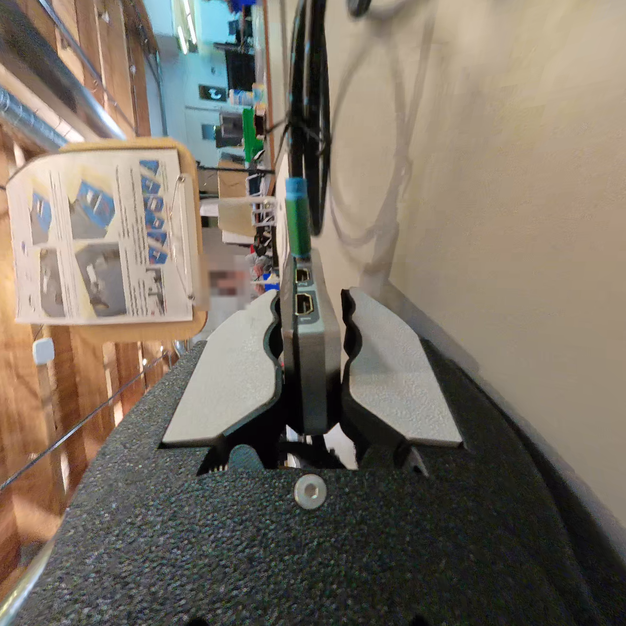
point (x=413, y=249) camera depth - 0.112 m
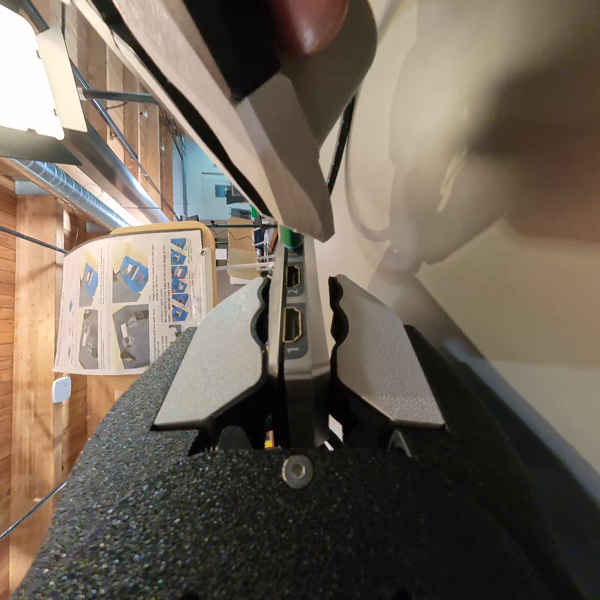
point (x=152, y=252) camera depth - 0.514 m
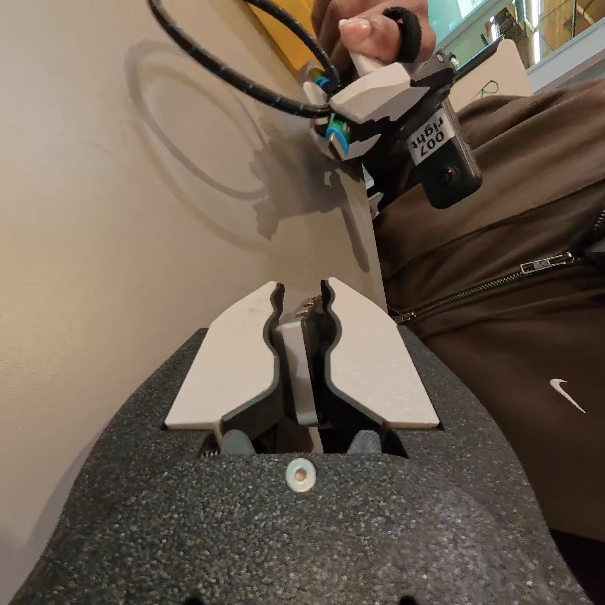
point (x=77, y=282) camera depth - 0.102 m
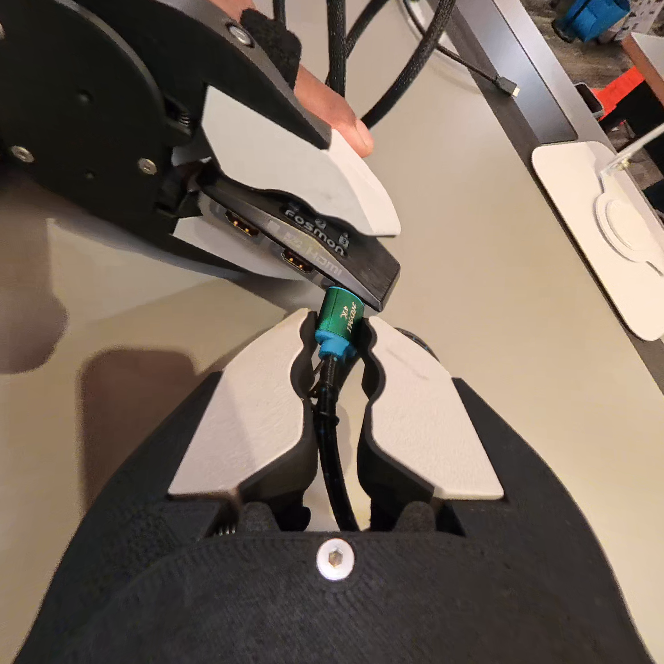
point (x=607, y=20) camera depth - 2.687 m
